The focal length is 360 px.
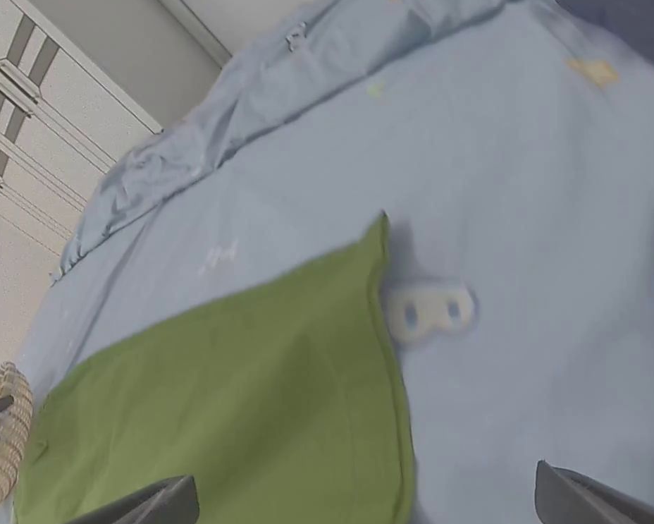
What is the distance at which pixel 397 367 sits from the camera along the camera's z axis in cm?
15.2

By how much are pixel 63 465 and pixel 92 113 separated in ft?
4.32

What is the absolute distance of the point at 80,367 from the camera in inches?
14.60

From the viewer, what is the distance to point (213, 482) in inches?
6.43

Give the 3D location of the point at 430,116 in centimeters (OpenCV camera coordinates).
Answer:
(7.7, -11.2, 26.2)

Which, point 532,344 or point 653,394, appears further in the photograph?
point 532,344

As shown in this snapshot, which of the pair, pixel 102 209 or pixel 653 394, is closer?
pixel 653 394

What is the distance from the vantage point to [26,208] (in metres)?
1.71

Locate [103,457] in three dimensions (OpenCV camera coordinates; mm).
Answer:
(-188, 155, 250)

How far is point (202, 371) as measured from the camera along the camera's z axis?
9.26 inches

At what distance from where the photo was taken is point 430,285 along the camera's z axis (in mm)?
171

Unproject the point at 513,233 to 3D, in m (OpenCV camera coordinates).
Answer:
(0.087, -0.014, 0.158)

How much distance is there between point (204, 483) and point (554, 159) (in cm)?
24.9

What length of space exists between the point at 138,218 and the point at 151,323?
0.42 meters

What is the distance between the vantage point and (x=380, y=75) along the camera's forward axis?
1.254 ft

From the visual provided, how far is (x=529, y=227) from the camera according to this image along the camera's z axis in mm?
155

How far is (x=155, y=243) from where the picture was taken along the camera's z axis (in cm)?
50.5

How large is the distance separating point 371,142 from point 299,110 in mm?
196

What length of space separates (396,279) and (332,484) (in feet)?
0.34

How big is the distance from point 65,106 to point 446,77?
1452mm

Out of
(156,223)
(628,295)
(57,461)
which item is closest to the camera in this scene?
(628,295)

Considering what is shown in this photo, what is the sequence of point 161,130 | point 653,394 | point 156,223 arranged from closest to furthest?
point 653,394
point 156,223
point 161,130
